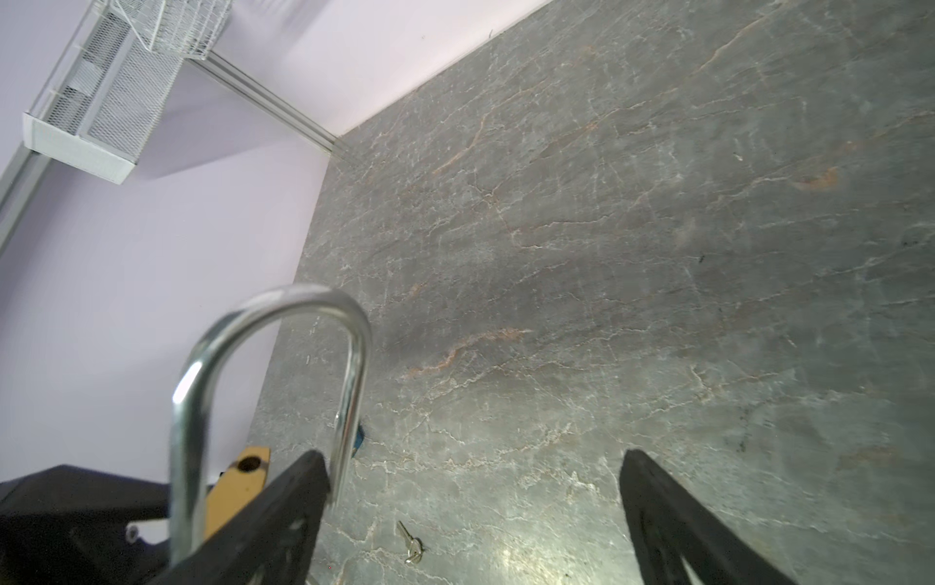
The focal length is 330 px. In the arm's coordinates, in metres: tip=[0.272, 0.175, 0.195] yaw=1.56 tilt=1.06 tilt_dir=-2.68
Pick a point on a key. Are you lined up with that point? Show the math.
Key: pixel (412, 547)
Where the gripper would land if lowered straight down: (639, 450)
Offset right in the picture ≈ -0.224 m
Offset up in the picture ≈ -0.082 m
Picture right, in the arm's axes = (cos(yaw), sin(yaw)) = (cos(1.56), sin(1.56)) = (0.011, 1.000)
Picture up, in the arm's axes = (-sin(yaw), cos(yaw)) = (-1.000, 0.011)
Move = offset right × picture right + offset up × picture up = -0.224 × (0.011, 1.000) + (-0.082) × (-1.000, 0.011) = (0.080, -0.225) m
New position = tip + move = (0.272, 0.175) + (0.080, -0.225) = (0.352, -0.050) m
Length of the move = √(0.080² + (-0.225)²) = 0.239 m
Lined up (within 0.02 m)? 0.239 ≥ 0.02, so no
